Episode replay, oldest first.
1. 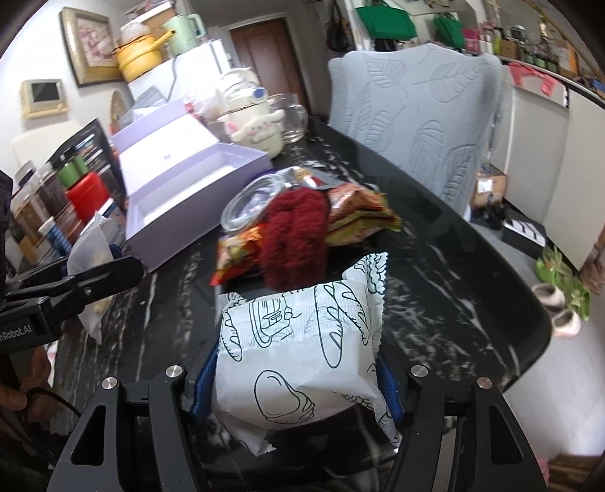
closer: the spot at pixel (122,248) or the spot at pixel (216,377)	the spot at pixel (216,377)
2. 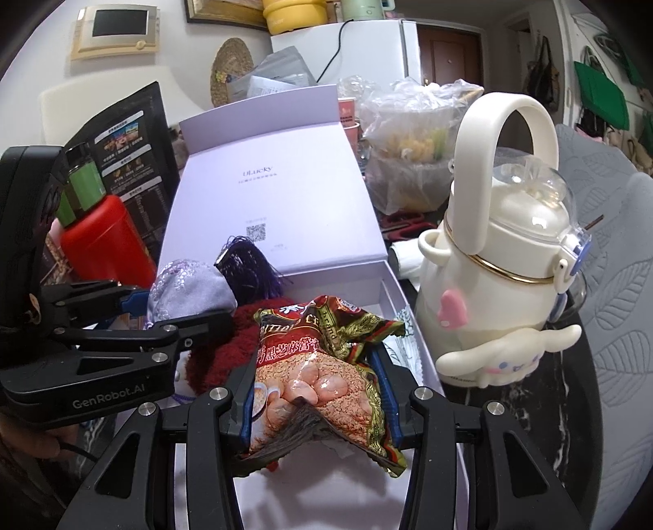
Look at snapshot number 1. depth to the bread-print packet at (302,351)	6.9 cm
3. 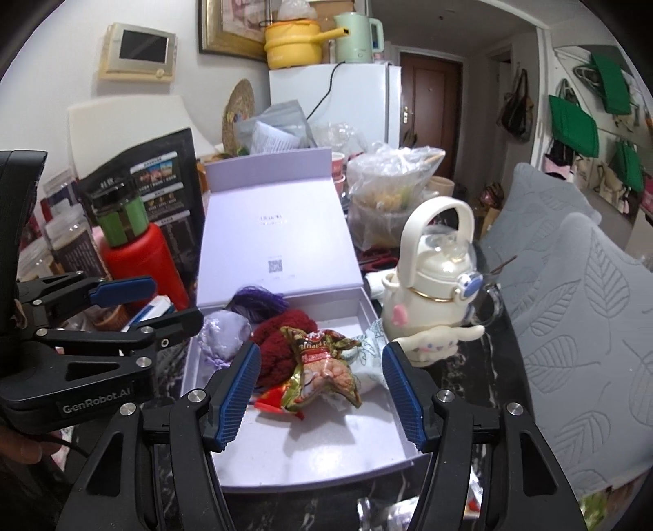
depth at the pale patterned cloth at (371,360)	23.2 cm
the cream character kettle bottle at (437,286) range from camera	20.6 cm
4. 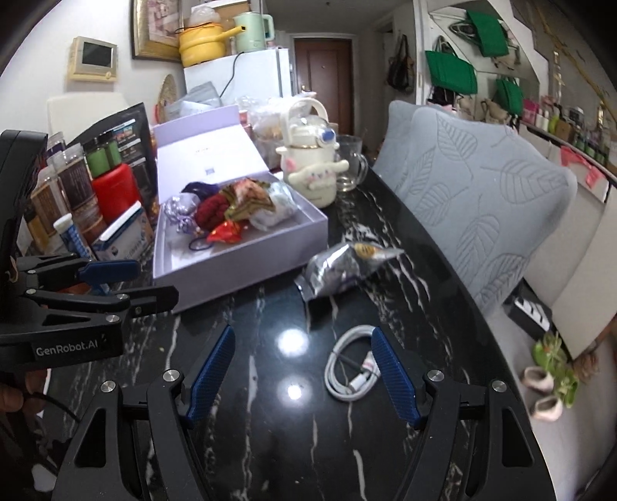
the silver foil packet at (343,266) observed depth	25.0 cm
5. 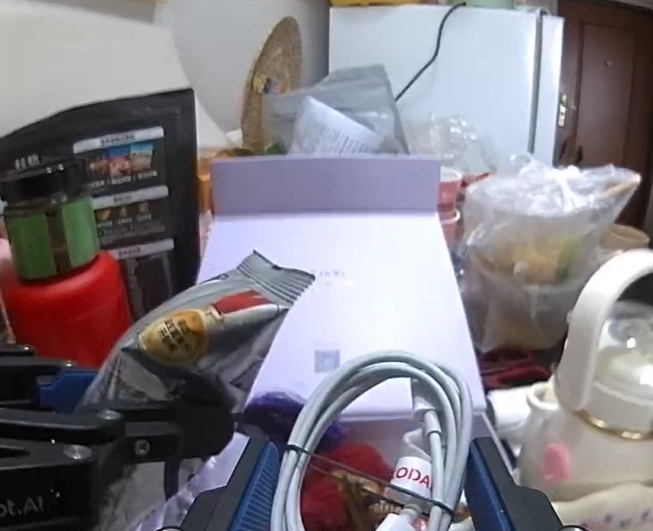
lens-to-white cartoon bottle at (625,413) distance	18.3 cm
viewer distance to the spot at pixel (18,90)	41.4 cm
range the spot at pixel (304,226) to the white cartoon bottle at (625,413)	32.1 cm
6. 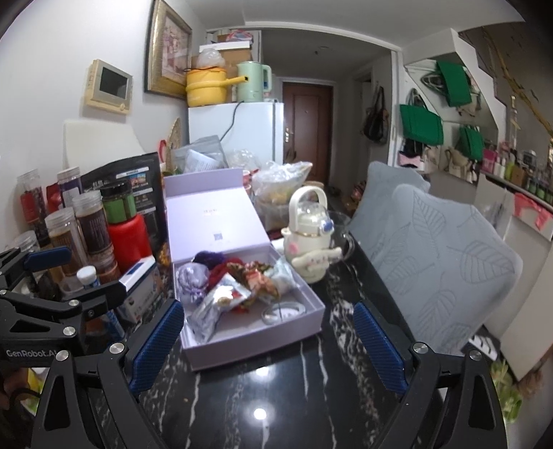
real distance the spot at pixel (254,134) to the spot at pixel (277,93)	296.3 cm
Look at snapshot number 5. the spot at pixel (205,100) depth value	74.1 cm
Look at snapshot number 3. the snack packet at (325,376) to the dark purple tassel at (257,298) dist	14.2 cm
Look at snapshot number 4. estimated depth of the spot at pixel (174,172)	41.2 cm
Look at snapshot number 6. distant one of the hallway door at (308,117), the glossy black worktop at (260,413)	the hallway door
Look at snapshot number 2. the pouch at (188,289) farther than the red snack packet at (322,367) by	6.6 cm
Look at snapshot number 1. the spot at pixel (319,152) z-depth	42.0 cm
